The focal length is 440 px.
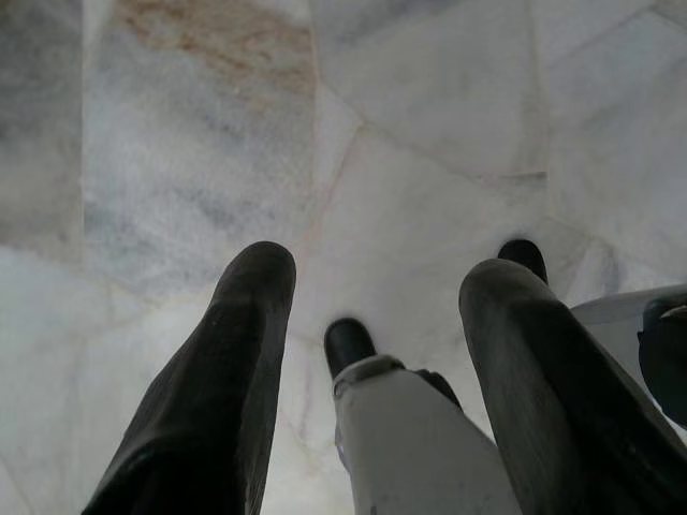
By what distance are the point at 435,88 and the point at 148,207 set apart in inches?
17.52

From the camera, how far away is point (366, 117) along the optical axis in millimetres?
627

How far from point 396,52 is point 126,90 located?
0.386 m

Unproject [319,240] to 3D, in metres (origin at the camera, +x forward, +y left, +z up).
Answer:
(0.637, 0.039, 0.025)

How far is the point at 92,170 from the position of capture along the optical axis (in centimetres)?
62.2

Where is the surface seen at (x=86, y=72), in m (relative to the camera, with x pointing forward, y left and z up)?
(0.611, 0.364, 0.260)

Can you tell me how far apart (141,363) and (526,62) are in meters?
0.713

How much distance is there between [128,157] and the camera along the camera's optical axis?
0.622 metres

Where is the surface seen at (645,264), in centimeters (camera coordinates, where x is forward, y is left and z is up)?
(66.0, -45.2, -1.0)

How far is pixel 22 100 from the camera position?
2.002 ft

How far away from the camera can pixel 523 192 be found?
642 millimetres

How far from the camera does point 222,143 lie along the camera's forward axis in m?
0.624

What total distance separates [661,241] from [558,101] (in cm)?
26.4

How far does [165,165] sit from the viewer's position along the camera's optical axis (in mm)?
624

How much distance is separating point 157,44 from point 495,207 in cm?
53.4

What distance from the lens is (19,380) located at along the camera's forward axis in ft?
2.110

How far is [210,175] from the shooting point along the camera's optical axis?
2.058 ft

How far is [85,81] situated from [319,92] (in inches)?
12.92
